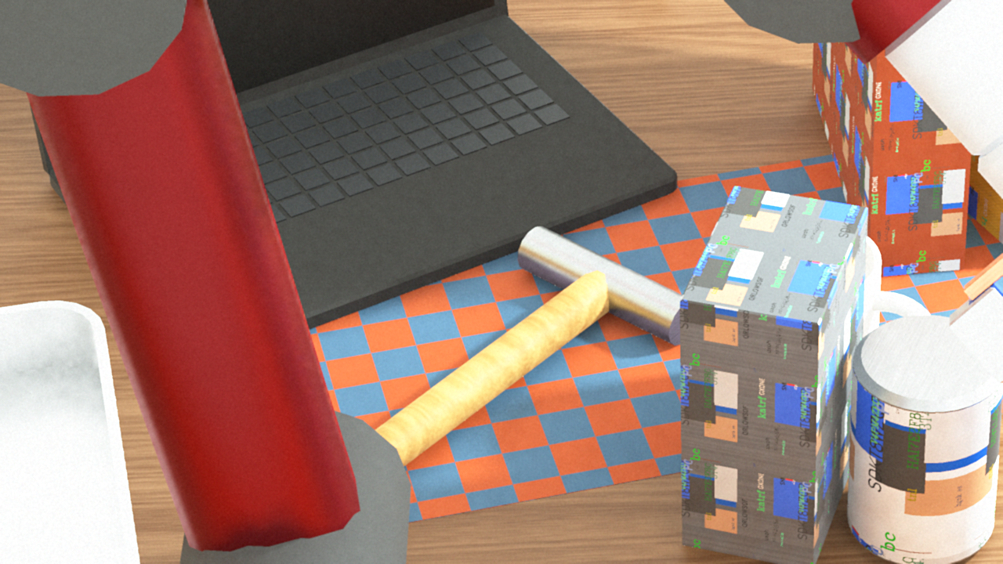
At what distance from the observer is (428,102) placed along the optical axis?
187.5cm

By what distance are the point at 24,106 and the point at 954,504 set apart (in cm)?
68.5

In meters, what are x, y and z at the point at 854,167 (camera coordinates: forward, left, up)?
(1.756, -0.201, 0.065)

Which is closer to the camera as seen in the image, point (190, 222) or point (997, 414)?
point (190, 222)

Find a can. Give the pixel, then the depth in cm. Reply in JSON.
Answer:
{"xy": [921, 444], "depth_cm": 149.8}

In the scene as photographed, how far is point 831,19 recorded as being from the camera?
3.973ft

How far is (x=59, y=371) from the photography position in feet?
5.582

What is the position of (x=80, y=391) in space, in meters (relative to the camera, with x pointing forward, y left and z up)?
(1.687, 0.230, -0.060)

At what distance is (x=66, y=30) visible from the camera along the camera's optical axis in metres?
1.084

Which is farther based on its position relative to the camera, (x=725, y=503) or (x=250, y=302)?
(x=725, y=503)

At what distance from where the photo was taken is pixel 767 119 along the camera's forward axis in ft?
6.130

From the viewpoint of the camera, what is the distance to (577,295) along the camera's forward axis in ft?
5.572

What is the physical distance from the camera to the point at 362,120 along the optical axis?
6.111ft

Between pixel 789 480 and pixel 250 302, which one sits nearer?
pixel 250 302

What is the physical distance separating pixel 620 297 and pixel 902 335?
0.222 meters

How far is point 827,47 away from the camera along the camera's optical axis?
1818 mm

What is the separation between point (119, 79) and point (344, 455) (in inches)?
9.37

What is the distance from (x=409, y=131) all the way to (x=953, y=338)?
0.447m
